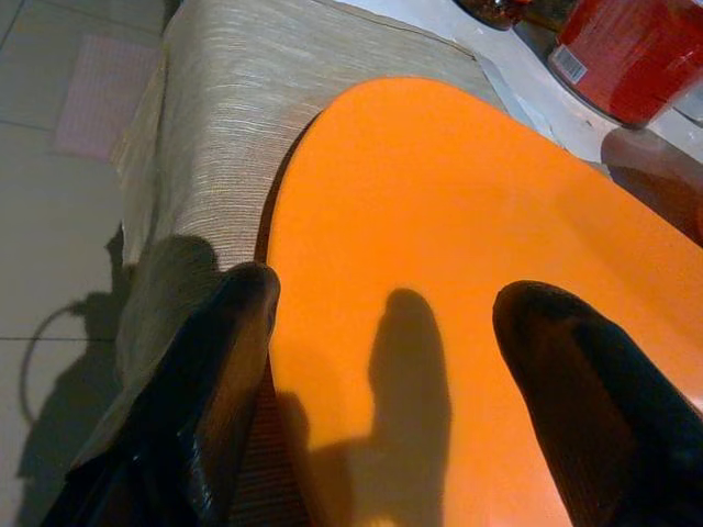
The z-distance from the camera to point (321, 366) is 106 mm.
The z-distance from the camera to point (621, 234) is 211 mm.
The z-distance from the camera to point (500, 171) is 200 mm.
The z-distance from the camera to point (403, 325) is 127 mm.
